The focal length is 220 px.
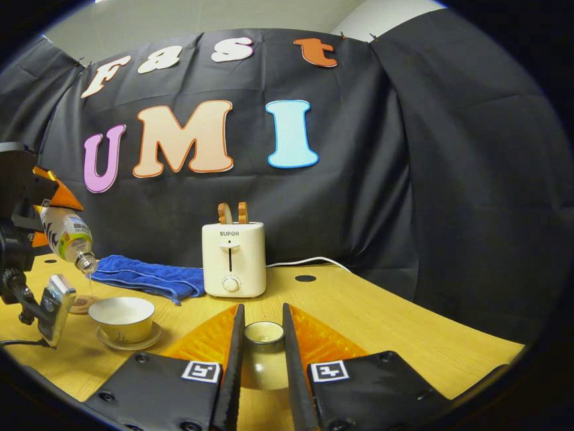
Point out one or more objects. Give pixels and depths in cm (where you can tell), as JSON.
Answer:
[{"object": "teacup lid", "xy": [263, 361], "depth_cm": 8.6}, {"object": "folded blue towel", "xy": [147, 277], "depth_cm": 41.0}, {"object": "wooden table", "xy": [410, 341], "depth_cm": 20.9}, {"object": "open teacup", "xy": [123, 316], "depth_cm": 18.9}, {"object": "white toaster", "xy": [234, 259], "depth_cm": 41.2}, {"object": "tilted bottle", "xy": [66, 235]}]

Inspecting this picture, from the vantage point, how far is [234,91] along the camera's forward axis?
73.2 centimetres

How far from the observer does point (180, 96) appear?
0.699 meters

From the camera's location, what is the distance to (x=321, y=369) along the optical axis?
58mm

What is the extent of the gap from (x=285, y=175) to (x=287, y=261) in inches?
14.05

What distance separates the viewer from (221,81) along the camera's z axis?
28.63 inches

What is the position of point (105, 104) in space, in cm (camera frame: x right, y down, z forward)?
(-91.2, -65.7, 64.7)

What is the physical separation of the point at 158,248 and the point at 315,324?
81.7 centimetres

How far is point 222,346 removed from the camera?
7.9 centimetres

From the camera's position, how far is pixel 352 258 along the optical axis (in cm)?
74.6

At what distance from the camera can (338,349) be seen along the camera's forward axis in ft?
0.255

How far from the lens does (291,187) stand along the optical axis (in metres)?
0.754

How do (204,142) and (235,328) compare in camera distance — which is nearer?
(235,328)

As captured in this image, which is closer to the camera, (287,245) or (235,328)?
(235,328)

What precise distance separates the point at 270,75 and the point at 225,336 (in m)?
1.026

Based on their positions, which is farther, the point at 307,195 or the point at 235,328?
the point at 307,195

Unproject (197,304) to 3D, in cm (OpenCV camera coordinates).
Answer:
(-18.0, 21.0, 37.6)

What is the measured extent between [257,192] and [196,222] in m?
0.263
